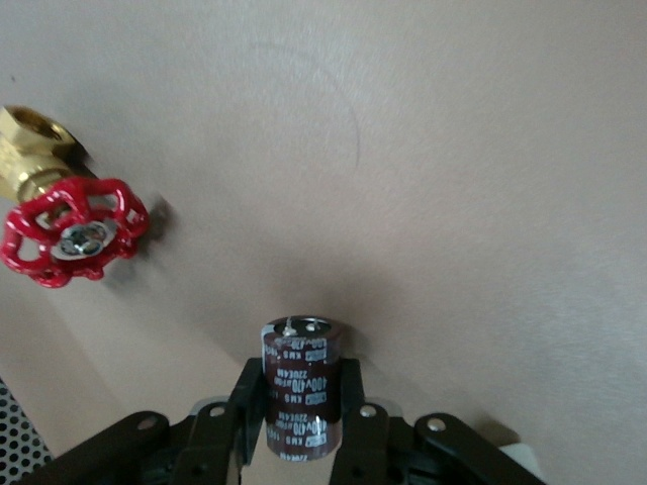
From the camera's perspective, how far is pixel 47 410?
201 mm

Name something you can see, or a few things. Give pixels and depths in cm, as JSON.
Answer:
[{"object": "electrolytic capacitor", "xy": [300, 388], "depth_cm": 14.1}]

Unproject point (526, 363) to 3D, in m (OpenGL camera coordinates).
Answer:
(0.079, -0.046, -0.153)

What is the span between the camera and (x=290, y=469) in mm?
179

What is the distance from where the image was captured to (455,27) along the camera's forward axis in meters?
0.141

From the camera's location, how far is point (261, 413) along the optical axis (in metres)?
0.151

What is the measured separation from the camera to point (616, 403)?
0.490 ft

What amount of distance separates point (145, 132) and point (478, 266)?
0.491 ft

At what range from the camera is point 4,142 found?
155mm

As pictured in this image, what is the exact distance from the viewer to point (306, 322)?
15.7 centimetres

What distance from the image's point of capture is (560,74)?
137mm

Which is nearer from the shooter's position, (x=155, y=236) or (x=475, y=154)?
(x=475, y=154)

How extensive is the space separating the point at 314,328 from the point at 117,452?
0.248ft

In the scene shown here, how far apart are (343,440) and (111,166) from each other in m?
0.151

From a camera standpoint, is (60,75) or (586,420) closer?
(586,420)

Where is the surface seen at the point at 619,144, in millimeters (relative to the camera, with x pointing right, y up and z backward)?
(103, 36, -137)

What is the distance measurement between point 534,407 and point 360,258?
0.091m
